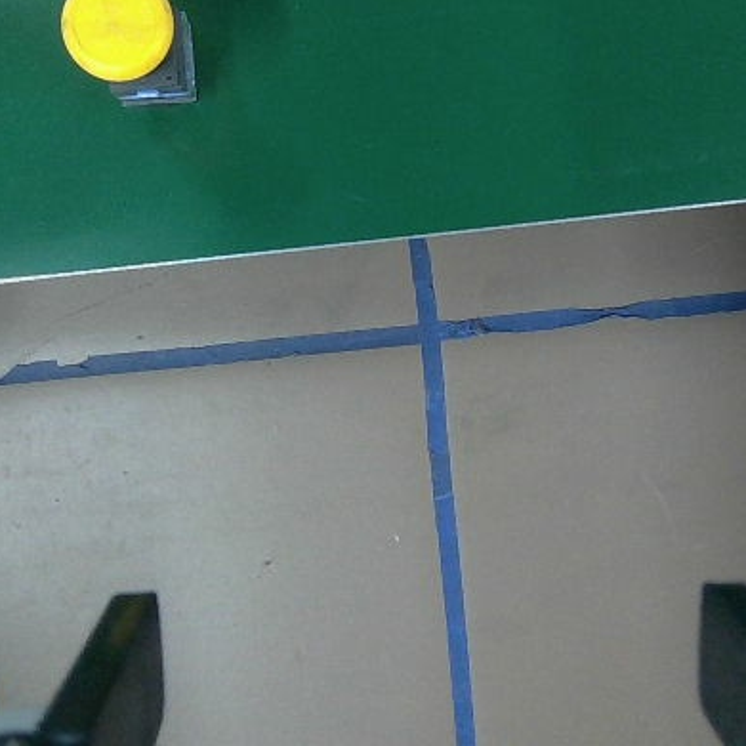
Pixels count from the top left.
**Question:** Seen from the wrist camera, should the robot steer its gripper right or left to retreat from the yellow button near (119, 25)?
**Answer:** right

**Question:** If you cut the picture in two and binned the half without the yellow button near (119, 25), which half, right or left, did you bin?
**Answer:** right

